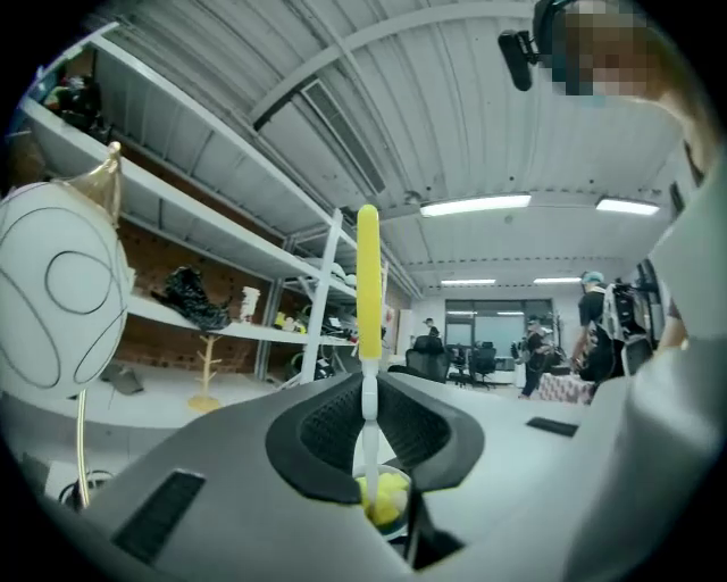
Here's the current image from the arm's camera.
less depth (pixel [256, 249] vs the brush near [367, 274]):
The brush near [367, 274]
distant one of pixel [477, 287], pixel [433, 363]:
Pixel [477, 287]
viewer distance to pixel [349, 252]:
1.7 metres
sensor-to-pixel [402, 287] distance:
4.8 metres
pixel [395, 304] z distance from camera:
4.6 metres
